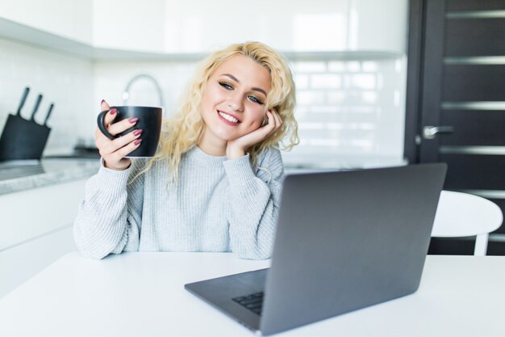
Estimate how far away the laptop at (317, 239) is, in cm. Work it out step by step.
Opposite edges: (184, 285), (436, 211)
Physical size ≈ 36.0 cm
Size in the image = √((436 - 184)² + (285 - 211)²) = 263 px
Focal length ≈ 510 px
Depth = focal length · physical size / size in the image = 510 · 36.0 / 263 = 69.8 cm
